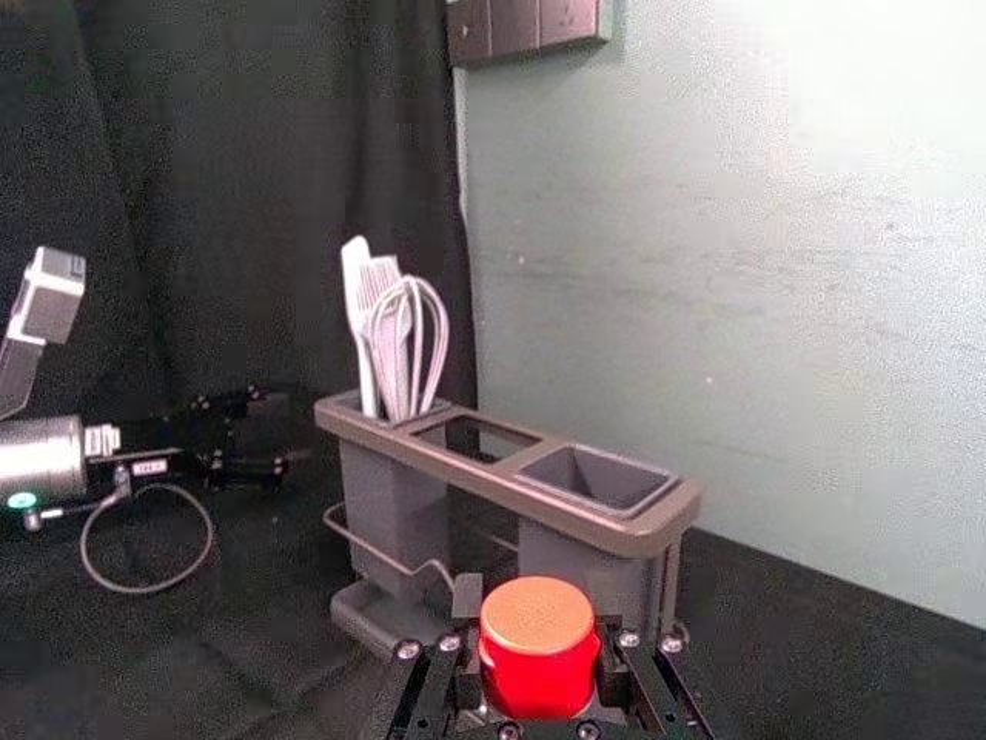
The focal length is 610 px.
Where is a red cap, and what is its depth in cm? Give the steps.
Location: (539, 640)
Edges: (479, 647), (598, 647)
Span in the image = 598 - 479 = 119 px
Actual span ≈ 2.5 cm
Distance = focal length · actual span / span in the image = 610 · 2.5 / 119 = 12.8 cm
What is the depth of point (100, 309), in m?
0.755
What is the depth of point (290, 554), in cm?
50.3
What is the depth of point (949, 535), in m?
0.663
